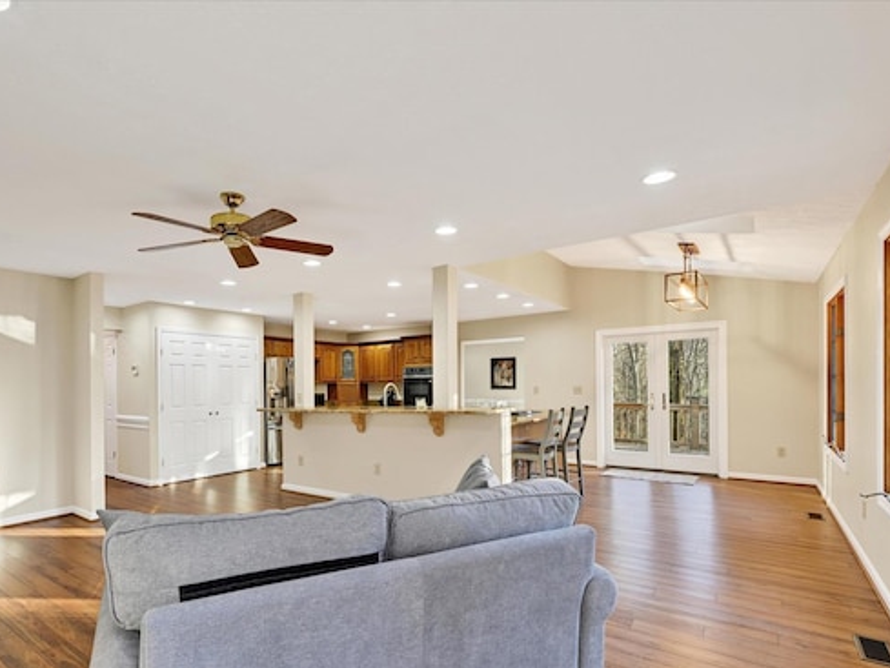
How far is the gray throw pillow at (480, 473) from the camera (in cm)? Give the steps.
Edge pixels: (457, 484), (501, 483)
Real size ≈ 17.7 cm
Size in pixels = sqrt((501 - 457)^2 + (484 - 483)^2) = 44 px
Focal length ≈ 540 px
Depth = focal length * real size / size in pixels = 540 * 17.7 / 44 = 217.2 cm
